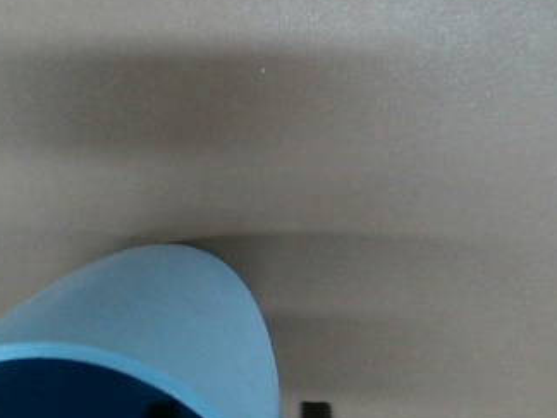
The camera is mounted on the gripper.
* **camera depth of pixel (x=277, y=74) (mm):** 205
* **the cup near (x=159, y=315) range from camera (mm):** 134
